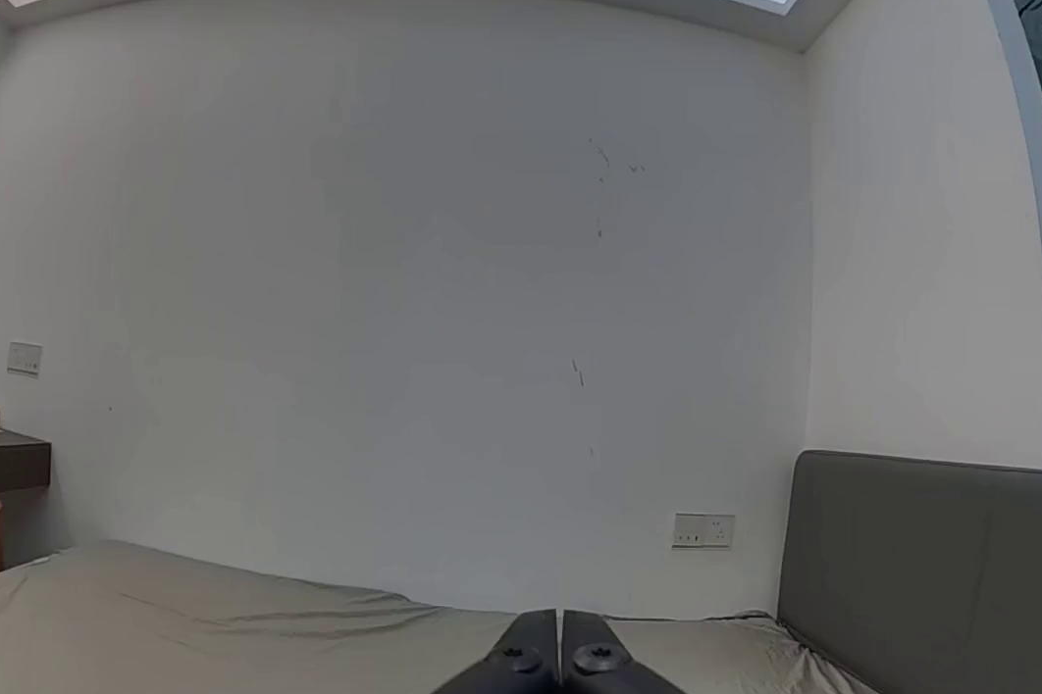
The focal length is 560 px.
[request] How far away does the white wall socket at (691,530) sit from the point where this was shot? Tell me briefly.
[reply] Estimated at 148.3 centimeters.
